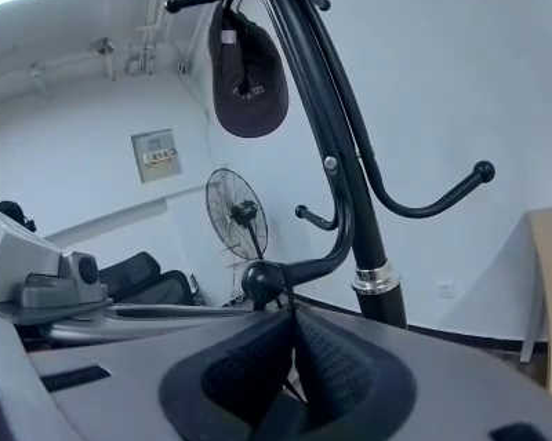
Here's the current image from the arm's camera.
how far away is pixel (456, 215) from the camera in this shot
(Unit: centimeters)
It's about 77.6 centimeters away.
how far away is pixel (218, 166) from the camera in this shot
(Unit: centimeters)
It's about 261.3 centimeters away.
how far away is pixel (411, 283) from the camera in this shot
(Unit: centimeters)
It's about 108.7 centimeters away.
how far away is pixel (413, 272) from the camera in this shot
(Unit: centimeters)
It's about 106.1 centimeters away.
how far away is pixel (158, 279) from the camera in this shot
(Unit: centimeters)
It's about 94.8 centimeters away.
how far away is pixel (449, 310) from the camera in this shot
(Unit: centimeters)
It's about 93.2 centimeters away.
